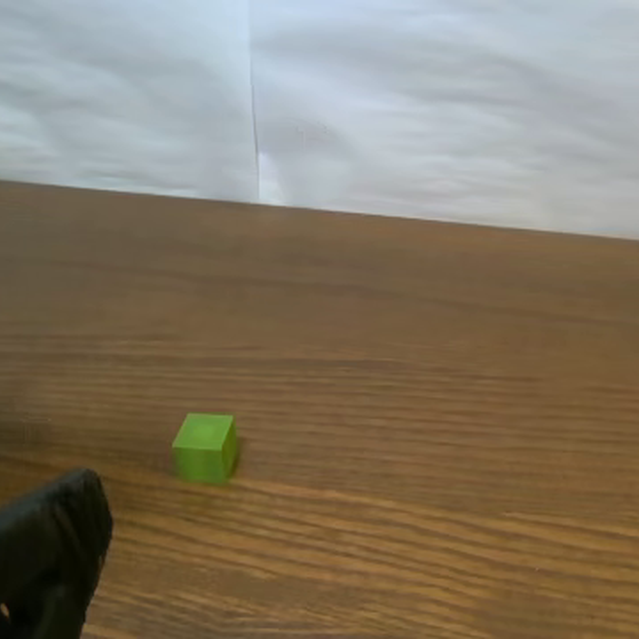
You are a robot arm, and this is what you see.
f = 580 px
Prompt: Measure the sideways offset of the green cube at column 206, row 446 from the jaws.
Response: Roughly 10.8 cm to the left for the green cube at column 206, row 446.

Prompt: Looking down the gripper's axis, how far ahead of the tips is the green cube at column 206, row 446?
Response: That'd be 14.5 cm.

